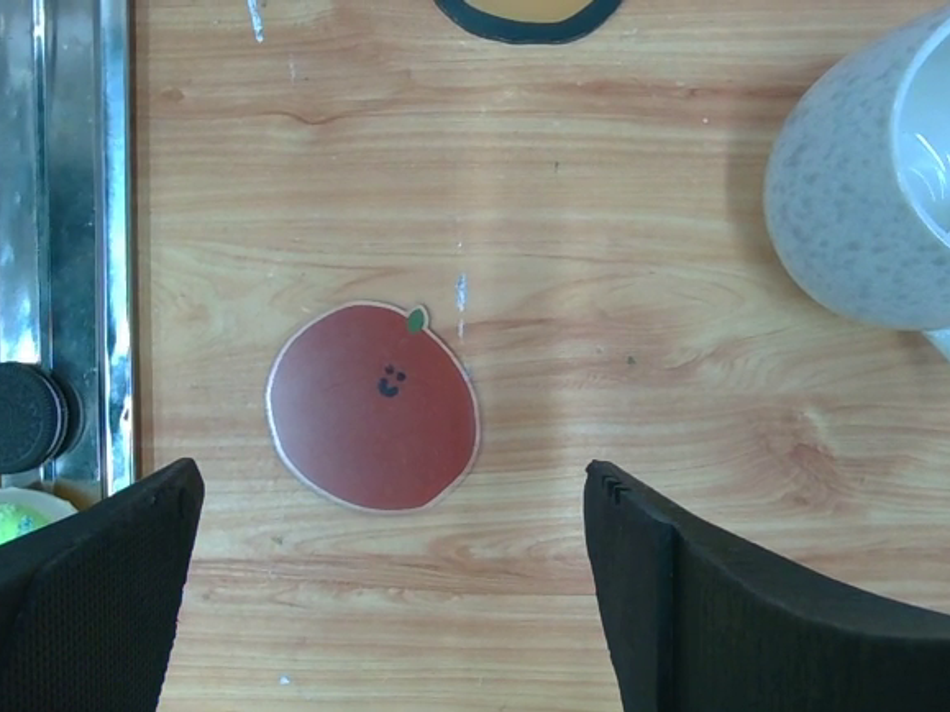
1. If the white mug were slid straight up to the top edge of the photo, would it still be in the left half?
no
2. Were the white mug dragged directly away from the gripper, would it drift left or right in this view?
right
